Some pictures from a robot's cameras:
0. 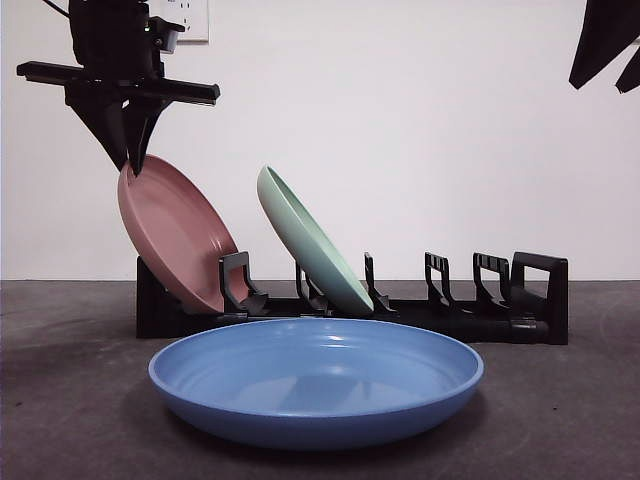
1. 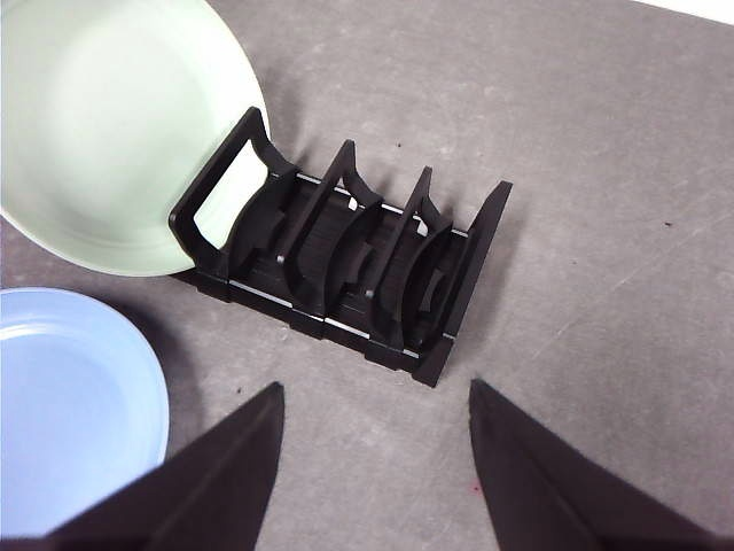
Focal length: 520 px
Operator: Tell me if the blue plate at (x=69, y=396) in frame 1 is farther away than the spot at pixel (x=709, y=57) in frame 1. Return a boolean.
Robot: false
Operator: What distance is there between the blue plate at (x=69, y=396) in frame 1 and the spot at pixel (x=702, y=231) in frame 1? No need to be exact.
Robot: 47cm
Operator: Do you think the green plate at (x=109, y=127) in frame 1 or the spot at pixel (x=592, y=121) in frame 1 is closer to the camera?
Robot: the green plate at (x=109, y=127) in frame 1
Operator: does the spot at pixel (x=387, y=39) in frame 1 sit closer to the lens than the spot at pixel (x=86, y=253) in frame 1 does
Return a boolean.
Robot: false
